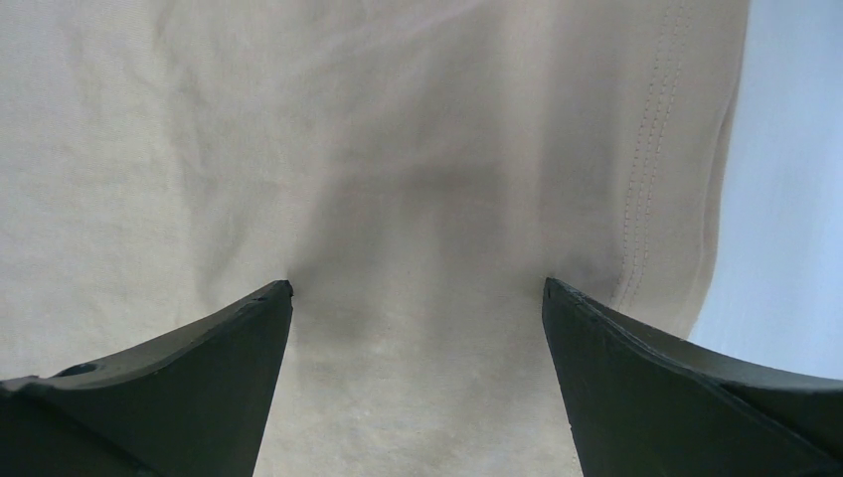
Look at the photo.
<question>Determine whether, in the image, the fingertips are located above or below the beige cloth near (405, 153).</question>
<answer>Below.</answer>
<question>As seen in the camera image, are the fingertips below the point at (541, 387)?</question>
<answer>No.</answer>
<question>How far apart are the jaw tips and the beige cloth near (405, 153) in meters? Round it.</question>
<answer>Approx. 0.05 m.</answer>
